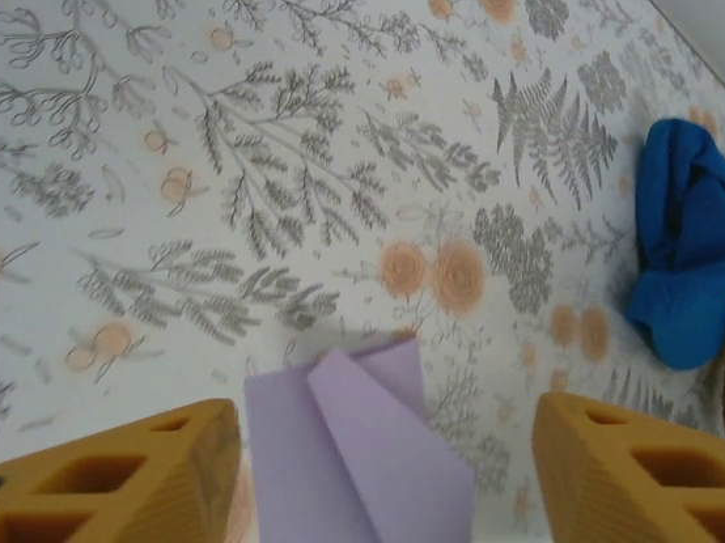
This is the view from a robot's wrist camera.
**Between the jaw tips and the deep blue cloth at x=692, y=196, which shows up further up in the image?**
the deep blue cloth at x=692, y=196

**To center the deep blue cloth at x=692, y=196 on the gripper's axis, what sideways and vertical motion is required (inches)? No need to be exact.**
right: 10 inches, then down: 3 inches

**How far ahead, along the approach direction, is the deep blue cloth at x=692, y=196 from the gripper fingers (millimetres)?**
303 millimetres

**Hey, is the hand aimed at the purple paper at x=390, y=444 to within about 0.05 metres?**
nope

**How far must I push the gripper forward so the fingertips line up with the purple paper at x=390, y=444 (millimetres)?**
93 millimetres

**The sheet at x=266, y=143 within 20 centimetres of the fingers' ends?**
yep

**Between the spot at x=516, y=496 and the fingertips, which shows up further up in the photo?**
the fingertips

